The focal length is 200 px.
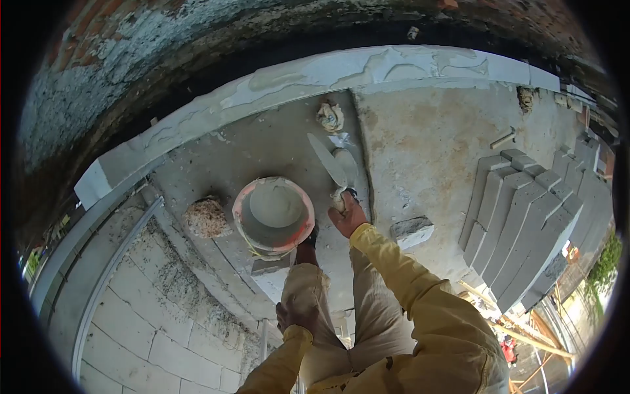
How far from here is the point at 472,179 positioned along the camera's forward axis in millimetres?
834

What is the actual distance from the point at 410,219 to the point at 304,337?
73.6cm

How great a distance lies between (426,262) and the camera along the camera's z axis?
3.586ft

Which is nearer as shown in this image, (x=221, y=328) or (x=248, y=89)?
(x=248, y=89)

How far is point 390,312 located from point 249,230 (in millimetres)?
580

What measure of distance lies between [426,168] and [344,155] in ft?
1.23

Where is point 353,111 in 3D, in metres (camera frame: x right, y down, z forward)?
(0.130, -0.305, 0.727)

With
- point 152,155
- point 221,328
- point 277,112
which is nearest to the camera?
point 152,155

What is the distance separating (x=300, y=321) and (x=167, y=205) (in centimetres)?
84.5

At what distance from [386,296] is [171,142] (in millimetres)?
750

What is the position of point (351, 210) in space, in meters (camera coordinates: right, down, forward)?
(0.075, 0.045, 0.477)

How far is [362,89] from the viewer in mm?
627

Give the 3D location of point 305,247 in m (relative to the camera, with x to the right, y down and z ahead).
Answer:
(-0.058, 0.224, 0.789)

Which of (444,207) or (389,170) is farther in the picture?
(444,207)

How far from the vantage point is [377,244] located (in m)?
0.43

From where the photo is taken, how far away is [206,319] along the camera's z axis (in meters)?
0.93

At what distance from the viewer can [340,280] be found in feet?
3.72

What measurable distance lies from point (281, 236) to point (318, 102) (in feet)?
1.75

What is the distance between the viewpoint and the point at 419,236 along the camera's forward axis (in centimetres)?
85.1

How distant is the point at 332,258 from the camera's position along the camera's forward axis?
1.04 metres

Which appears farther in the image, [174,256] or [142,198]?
[174,256]

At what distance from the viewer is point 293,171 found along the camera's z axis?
0.83m

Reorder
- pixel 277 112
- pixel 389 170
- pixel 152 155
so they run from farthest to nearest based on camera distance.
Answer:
pixel 389 170, pixel 277 112, pixel 152 155
